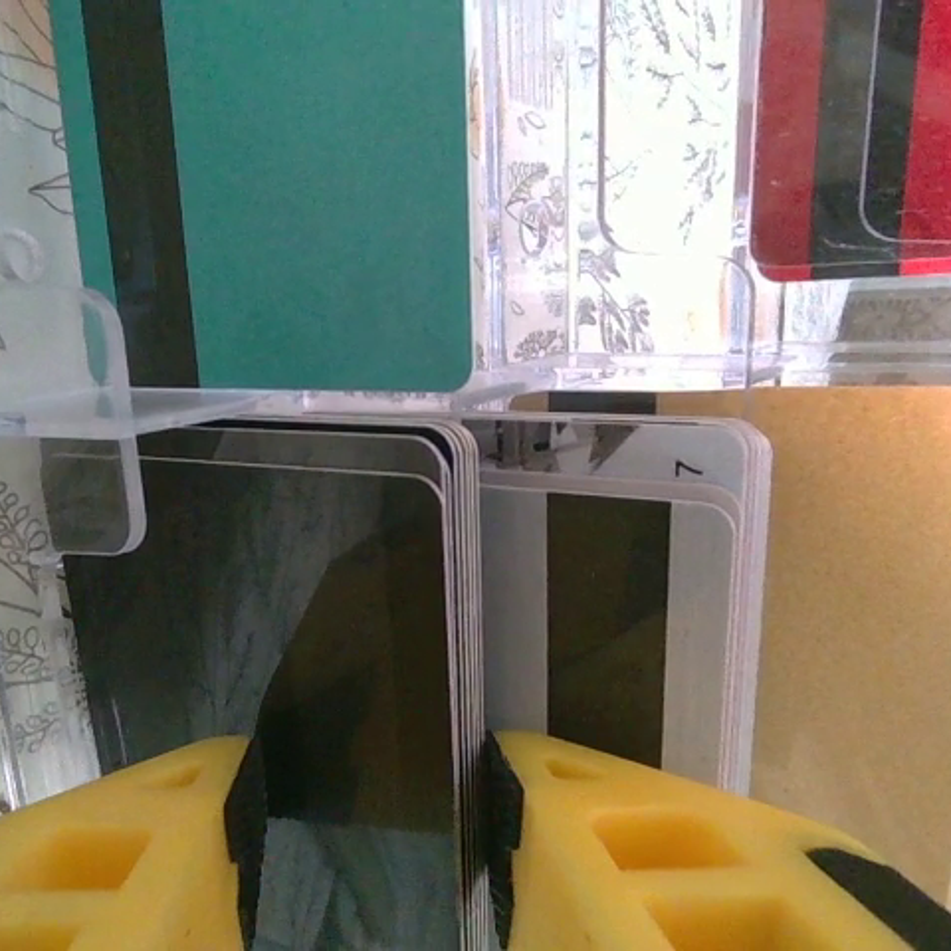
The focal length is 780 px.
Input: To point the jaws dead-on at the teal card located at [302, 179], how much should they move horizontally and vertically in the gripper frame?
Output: left: 7 millimetres; up: 66 millimetres
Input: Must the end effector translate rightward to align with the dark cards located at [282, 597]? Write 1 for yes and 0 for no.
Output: 0
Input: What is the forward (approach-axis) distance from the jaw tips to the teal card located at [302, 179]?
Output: 15 millimetres
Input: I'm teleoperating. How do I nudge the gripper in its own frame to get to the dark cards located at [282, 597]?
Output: left: 11 millimetres; up: 21 millimetres; forward: 6 millimetres
